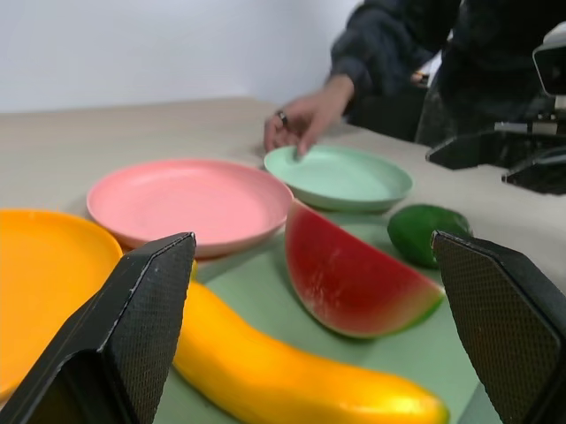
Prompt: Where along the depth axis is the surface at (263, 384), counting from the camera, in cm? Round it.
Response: 15 centimetres.

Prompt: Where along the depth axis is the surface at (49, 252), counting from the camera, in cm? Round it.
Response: 25 centimetres.

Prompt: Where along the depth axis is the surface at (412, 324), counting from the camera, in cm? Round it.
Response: 19 centimetres.

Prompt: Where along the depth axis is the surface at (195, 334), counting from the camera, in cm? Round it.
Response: 16 centimetres.

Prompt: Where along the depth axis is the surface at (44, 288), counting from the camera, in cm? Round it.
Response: 23 centimetres.

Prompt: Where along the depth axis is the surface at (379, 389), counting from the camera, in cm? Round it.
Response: 15 centimetres.

